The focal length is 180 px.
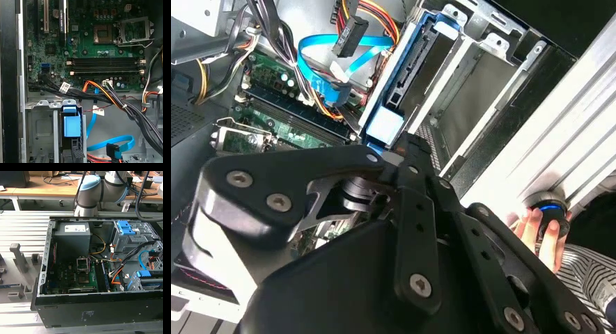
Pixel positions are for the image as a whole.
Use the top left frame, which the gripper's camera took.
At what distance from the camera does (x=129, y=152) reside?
39.3 centimetres

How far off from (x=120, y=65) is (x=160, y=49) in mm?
87

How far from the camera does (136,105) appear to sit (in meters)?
0.39

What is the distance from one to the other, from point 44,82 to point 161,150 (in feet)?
0.71

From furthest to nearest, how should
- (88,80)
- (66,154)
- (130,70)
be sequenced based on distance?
(130,70) > (88,80) > (66,154)

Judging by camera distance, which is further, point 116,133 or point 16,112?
point 116,133

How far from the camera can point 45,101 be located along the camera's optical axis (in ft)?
0.72

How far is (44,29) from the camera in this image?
0.35 m

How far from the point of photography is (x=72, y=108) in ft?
0.75

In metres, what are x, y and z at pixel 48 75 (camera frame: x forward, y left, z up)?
(0.357, 0.067, 0.012)

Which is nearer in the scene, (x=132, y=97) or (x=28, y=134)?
(x=28, y=134)

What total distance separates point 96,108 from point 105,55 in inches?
4.65

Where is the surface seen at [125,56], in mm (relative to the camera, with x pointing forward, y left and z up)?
(384, -90, 52)

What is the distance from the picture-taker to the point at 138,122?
30.8 cm

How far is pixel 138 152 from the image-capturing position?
39.5 cm

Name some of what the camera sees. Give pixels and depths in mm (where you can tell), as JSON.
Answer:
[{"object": "blue ribbon cable", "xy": [111, 142]}, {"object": "disk", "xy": [70, 125], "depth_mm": 224}]

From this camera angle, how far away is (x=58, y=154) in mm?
224

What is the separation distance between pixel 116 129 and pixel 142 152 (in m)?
0.07
